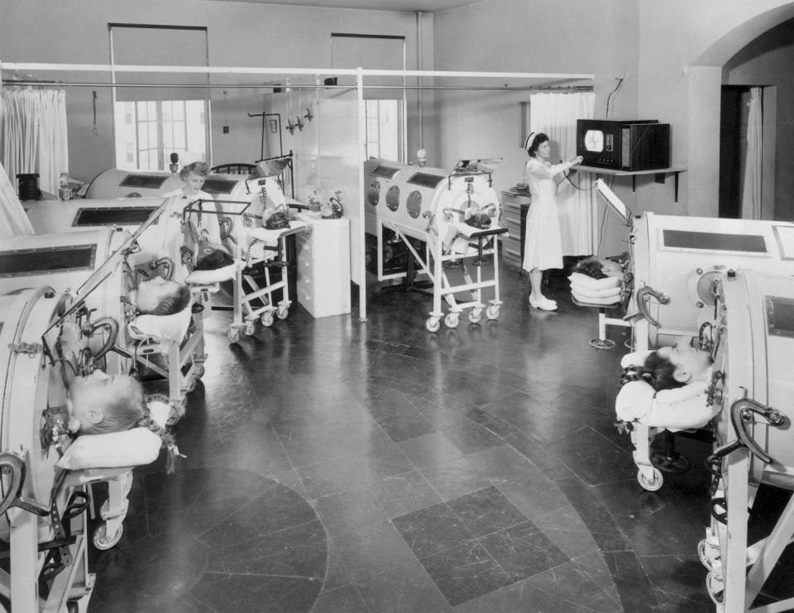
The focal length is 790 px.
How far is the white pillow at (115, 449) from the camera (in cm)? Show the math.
Edges: (63, 455), (162, 445)
Physical size ~ 32.2 cm
Size in the image = sqrt((162 - 63)**2 + (455 - 445)**2) = 100 px
Depth = focal length * physical size / size in the image = 790 * 32.2 / 100 = 254.4 cm
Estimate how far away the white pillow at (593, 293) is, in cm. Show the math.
Edges: (571, 293), (620, 294)
Physical size ~ 25.7 cm
Size in the image = sqrt((620 - 571)**2 + (294 - 293)**2) = 49 px
Depth = focal length * physical size / size in the image = 790 * 25.7 / 49 = 414.3 cm
